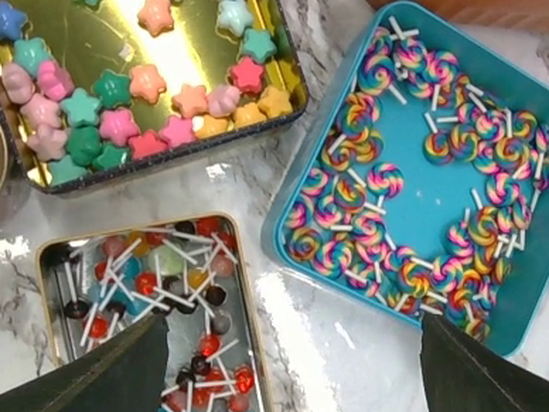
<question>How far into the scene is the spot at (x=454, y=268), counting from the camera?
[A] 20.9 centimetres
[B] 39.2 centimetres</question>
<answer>[B] 39.2 centimetres</answer>
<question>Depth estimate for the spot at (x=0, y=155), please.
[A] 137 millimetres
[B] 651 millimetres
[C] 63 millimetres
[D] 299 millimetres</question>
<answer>[D] 299 millimetres</answer>
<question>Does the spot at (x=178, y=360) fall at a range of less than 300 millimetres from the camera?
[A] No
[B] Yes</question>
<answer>[A] No</answer>
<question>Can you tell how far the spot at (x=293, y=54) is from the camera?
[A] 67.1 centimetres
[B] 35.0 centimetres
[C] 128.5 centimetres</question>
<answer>[B] 35.0 centimetres</answer>
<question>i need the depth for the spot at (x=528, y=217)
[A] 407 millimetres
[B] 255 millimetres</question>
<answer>[A] 407 millimetres</answer>
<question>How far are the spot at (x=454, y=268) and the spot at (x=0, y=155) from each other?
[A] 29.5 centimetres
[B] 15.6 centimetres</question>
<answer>[A] 29.5 centimetres</answer>
